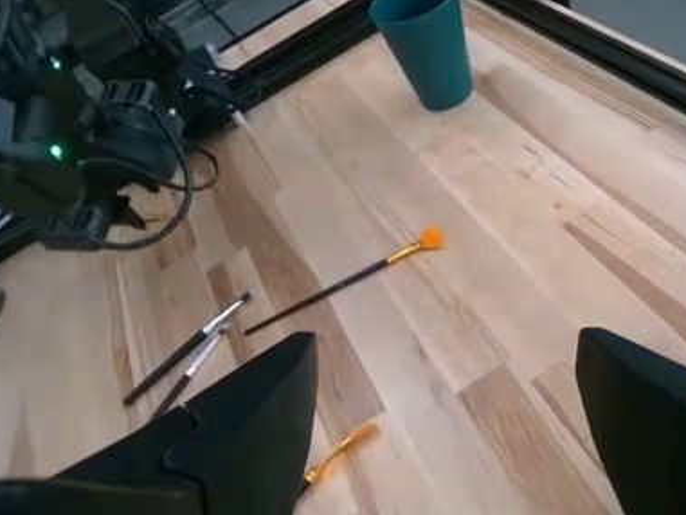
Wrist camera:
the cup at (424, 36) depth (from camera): 20 inches
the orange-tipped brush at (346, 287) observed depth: 19 inches
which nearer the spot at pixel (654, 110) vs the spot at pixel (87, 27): the spot at pixel (654, 110)
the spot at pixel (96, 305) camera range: 24 inches
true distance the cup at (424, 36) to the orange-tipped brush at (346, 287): 9 inches
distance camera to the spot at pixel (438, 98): 22 inches
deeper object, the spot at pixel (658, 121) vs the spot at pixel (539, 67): the spot at pixel (539, 67)
